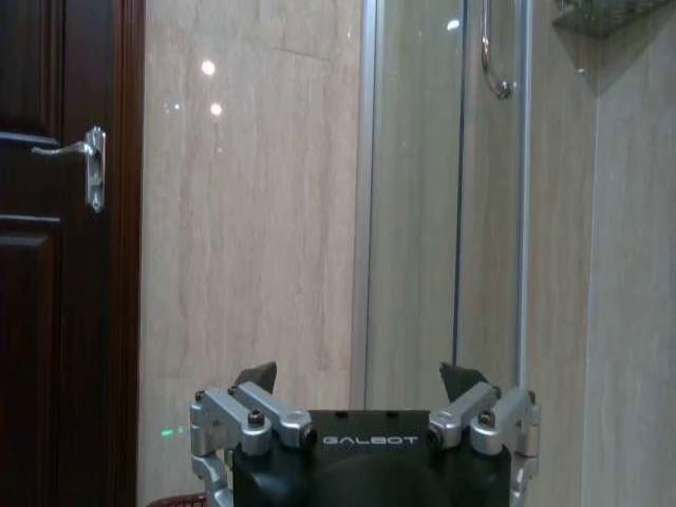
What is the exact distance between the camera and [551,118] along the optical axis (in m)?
1.105

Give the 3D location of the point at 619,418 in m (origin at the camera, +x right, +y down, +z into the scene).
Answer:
(0.848, 0.373, 1.052)

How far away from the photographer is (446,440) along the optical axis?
0.439 ft

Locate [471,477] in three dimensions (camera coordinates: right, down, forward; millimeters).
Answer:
(47, 60, 124)

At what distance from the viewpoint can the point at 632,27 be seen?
3.538 ft

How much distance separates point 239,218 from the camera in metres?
0.808

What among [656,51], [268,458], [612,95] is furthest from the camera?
[612,95]

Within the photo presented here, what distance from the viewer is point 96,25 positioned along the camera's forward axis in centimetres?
79.4

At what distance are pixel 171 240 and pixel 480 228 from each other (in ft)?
2.092

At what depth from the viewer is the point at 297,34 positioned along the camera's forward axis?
0.847 m

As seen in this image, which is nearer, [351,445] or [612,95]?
[351,445]

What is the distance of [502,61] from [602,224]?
900mm

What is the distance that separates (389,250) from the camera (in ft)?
2.696

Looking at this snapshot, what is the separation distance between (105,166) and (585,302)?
1.443 meters

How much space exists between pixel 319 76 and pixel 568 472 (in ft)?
4.030

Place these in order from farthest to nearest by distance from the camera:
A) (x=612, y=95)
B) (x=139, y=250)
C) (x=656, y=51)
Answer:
(x=612, y=95) > (x=656, y=51) > (x=139, y=250)

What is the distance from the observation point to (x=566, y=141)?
1.124 metres

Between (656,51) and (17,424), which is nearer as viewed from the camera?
(17,424)

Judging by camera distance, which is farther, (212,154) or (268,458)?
(212,154)

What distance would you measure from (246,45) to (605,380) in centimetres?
128.7

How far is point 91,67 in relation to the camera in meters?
0.793

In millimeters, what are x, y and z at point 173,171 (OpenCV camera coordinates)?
(-376, -142, 766)

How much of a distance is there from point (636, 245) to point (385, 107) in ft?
2.729
